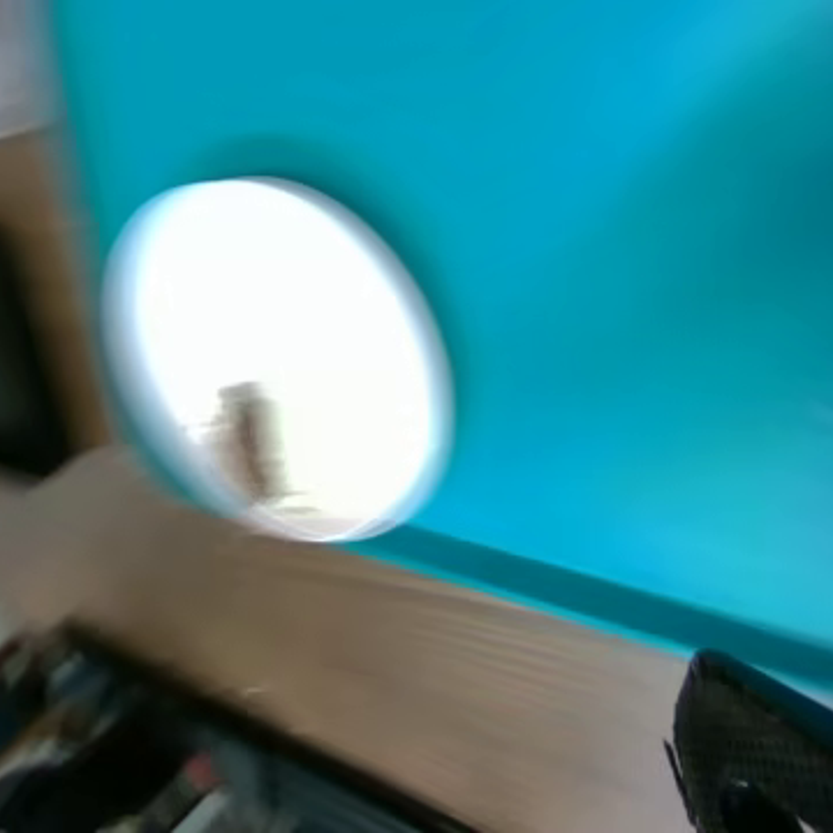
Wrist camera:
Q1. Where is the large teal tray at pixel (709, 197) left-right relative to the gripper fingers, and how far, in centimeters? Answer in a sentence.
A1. The sideways correction needed to align the end effector with the large teal tray at pixel (709, 197) is 12.7cm right.

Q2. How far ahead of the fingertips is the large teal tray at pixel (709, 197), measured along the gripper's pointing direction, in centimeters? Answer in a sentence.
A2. Measured along the approach axis, the fingertips are short of the large teal tray at pixel (709, 197) by 18.0cm.

